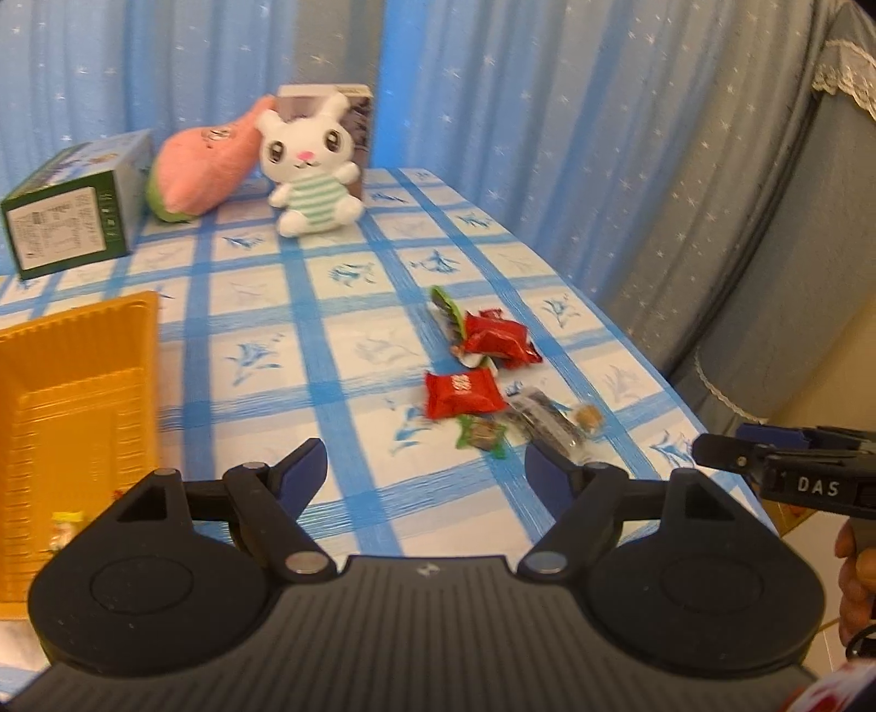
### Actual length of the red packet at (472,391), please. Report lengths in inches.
2.4 inches

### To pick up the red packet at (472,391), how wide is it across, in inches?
1.3 inches

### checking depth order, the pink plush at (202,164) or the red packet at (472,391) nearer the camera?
The red packet

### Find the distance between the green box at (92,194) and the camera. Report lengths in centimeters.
36.4 centimeters

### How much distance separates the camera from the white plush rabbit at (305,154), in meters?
0.461 meters

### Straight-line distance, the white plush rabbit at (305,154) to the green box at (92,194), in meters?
0.294 meters

